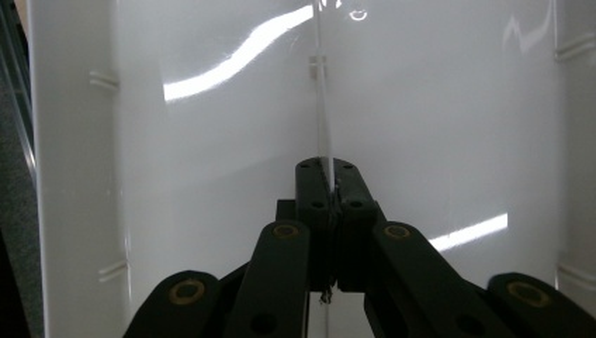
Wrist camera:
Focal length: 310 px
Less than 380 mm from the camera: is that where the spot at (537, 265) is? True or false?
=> true
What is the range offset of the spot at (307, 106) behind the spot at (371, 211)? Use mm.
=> From the camera, the spot at (307, 106) is more distant than the spot at (371, 211) by 86 mm.
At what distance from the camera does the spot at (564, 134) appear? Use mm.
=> From the look of it, the spot at (564, 134) is 155 mm from the camera.
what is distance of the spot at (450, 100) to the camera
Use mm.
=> In this image, the depth of the spot at (450, 100) is roughly 161 mm.
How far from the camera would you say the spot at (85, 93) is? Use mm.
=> The spot at (85, 93) is at a depth of 159 mm.
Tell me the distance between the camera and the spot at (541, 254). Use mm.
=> The scene depth at the spot at (541, 254) is 162 mm.
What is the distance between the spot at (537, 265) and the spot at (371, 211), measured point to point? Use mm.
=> Taking depth into account, the spot at (537, 265) and the spot at (371, 211) are 141 mm apart.
